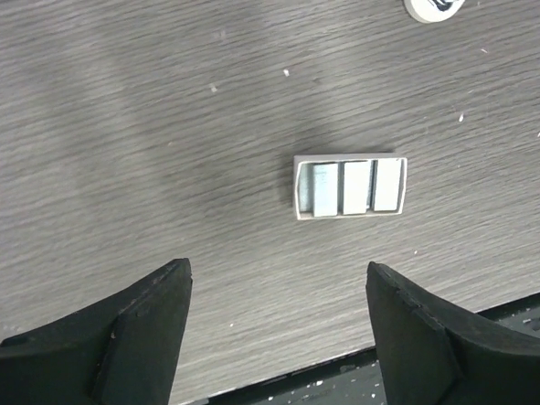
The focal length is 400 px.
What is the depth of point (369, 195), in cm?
20.3
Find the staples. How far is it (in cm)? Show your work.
Location: (350, 187)
Edges: (294, 188), (405, 184)
Size in the image = sqrt((405 - 294)**2 + (188 - 184)**2) = 111 px
Actual size ~ 5.7 cm
Distance from the camera = focal length * actual size / size in the image = 400 * 5.7 / 111 = 20.5 cm
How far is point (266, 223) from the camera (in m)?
0.210
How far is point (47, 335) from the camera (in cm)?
7.5
